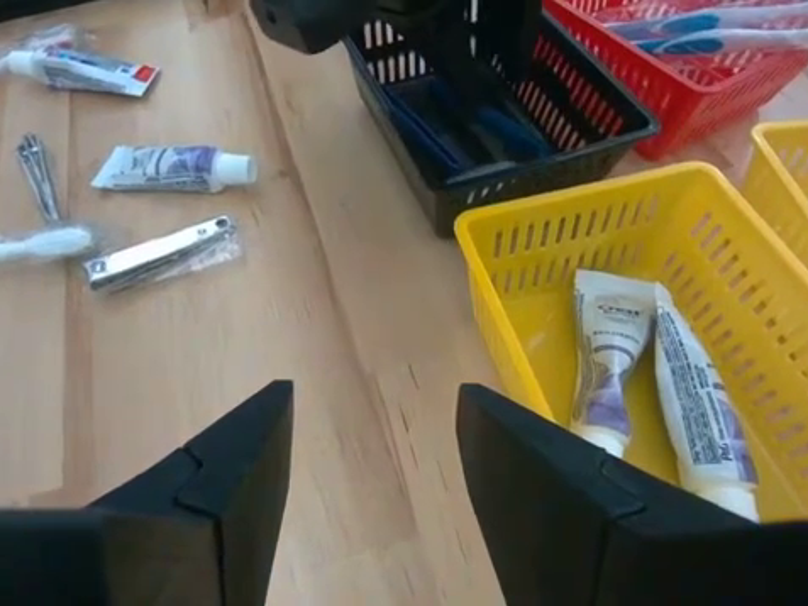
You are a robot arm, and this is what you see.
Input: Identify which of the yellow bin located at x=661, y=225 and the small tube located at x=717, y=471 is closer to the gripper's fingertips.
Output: small tube
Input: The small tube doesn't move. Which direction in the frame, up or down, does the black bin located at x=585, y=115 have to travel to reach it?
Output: down
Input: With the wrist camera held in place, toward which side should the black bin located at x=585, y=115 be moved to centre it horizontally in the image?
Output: left
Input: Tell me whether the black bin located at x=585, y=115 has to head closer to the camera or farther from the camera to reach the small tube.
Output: closer
